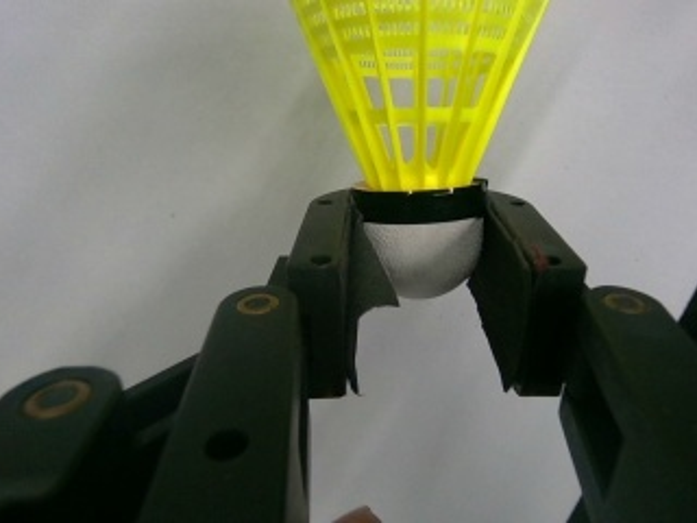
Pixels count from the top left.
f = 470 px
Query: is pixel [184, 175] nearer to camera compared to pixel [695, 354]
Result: No
